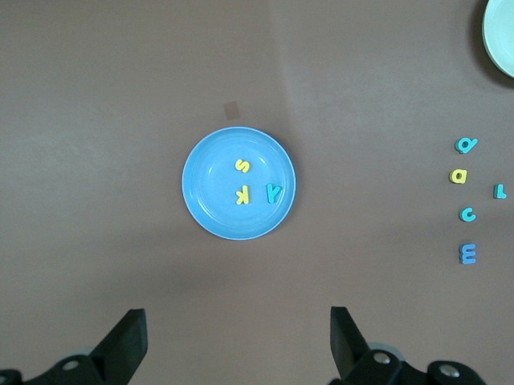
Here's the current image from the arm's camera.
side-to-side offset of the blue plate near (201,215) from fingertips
94 mm left.
